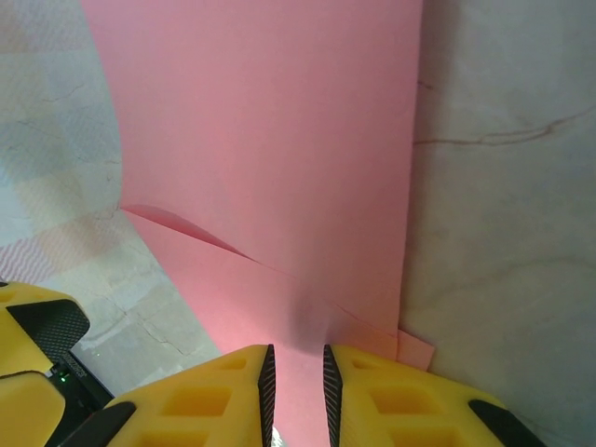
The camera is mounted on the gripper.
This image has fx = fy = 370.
(1) Give me the range from the camera to the spot at 358,17.
Solution: 0.054 meters
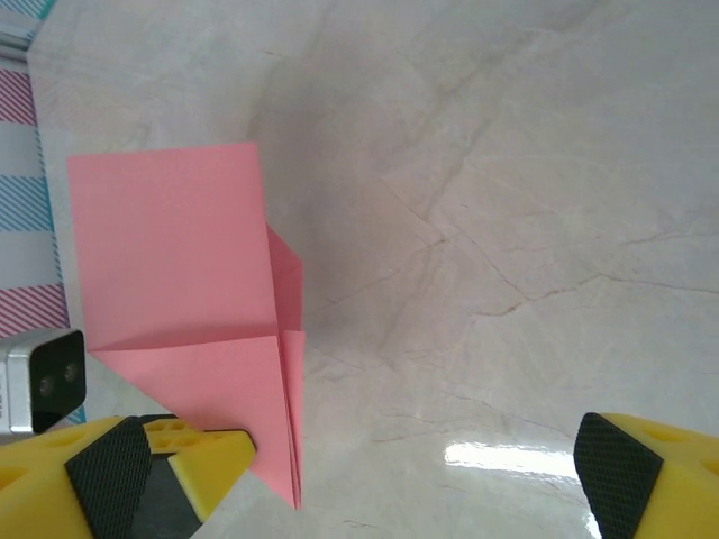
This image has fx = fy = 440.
(2) Give me the range from the camera to the spot at 384,270.
Solution: 0.282 meters
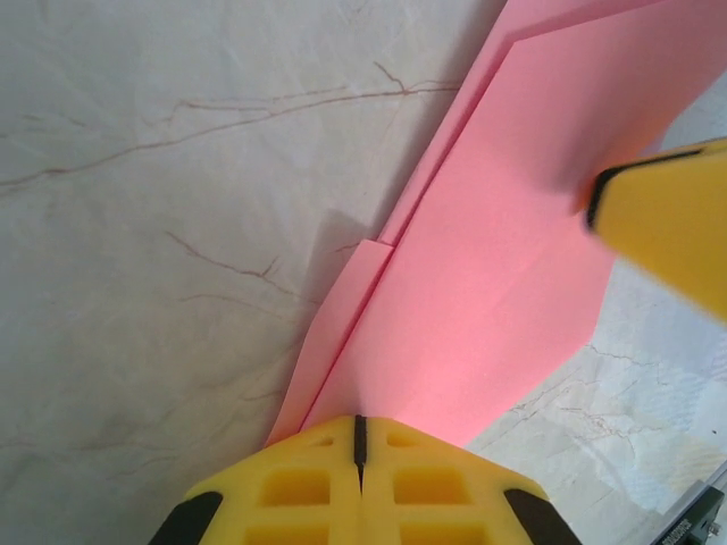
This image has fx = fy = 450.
(3) Give me the range from the camera to the spot at 367,405.
Solution: 0.093 meters
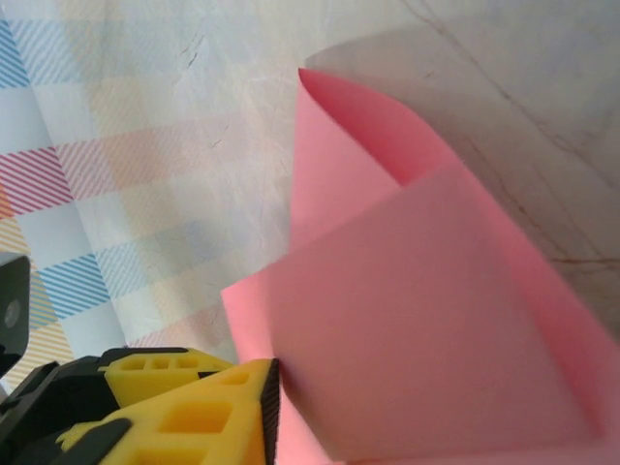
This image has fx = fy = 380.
(4) Give me the range from the camera to the spot at 70,323.
Solution: 0.601 meters
